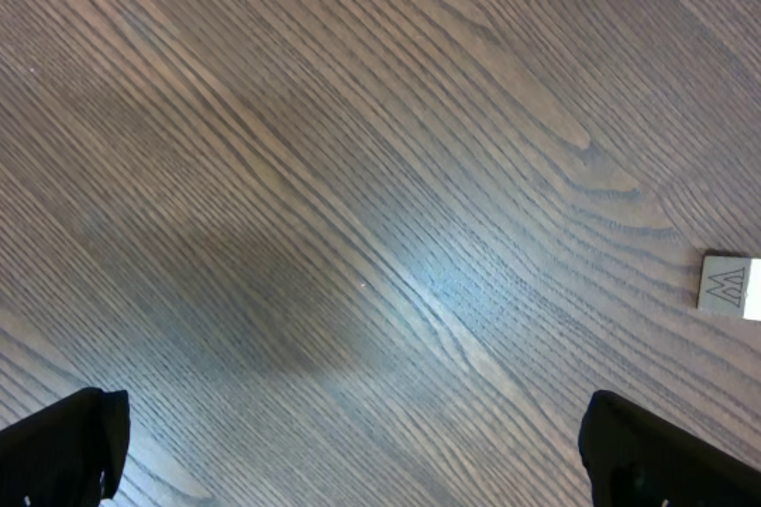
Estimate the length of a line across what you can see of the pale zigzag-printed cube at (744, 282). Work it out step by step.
Actual size ~ 3.1 cm
Opposite edges: (740, 318), (747, 256)
Size in pixels = sqrt((747 - 740)**2 + (318 - 256)**2) = 62 px
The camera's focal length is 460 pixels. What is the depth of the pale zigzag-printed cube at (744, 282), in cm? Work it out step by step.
Depth = focal length * actual size / size in pixels = 460 * 3.1 / 62 = 23.0 cm
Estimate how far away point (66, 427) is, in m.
0.08
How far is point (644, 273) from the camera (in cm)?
25.5
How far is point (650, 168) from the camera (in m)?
0.25
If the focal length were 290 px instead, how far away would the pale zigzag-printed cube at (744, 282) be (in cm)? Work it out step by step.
Depth = focal length * actual size / size in pixels = 290 * 3.1 / 62 = 14.5 cm
